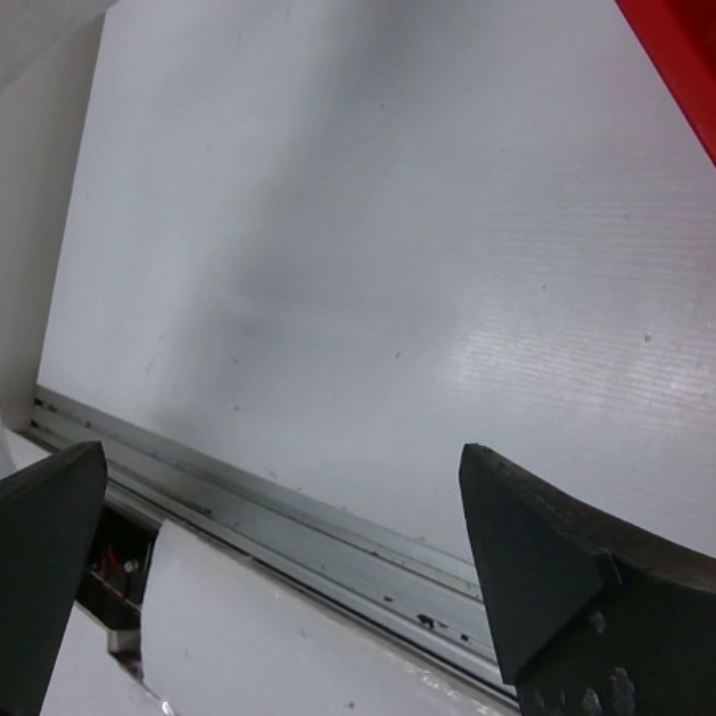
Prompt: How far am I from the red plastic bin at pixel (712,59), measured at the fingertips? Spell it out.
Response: Nine inches

